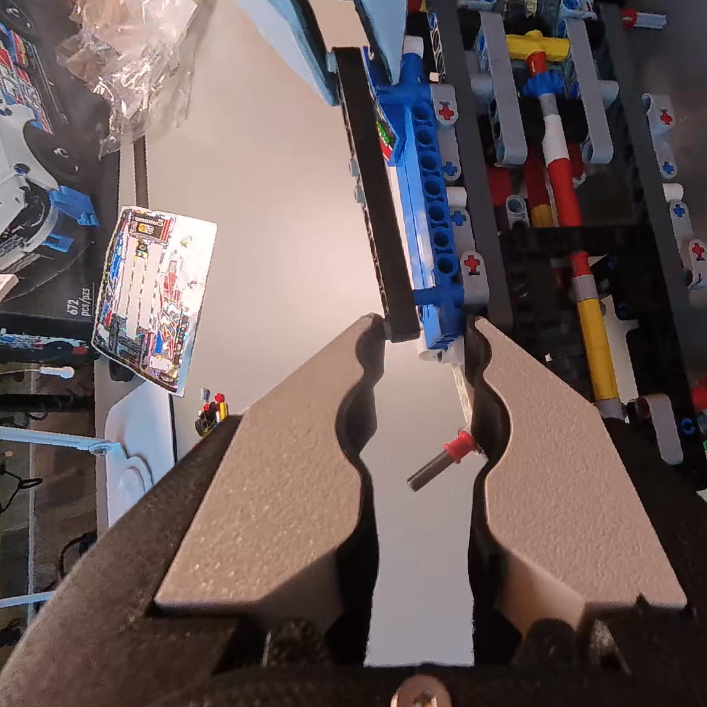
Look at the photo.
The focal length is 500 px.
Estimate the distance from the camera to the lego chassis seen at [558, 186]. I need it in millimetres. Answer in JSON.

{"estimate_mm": 157}

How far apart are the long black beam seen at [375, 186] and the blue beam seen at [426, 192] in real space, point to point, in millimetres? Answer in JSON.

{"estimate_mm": 15}

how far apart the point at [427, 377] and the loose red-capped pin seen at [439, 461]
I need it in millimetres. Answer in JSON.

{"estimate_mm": 130}

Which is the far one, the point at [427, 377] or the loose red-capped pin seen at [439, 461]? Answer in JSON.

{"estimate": "point at [427, 377]"}

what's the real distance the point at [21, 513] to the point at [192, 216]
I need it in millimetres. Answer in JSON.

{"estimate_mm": 3831}

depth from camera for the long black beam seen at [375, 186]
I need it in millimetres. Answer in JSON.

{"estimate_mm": 146}

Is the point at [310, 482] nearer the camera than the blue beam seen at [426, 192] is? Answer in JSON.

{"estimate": true}

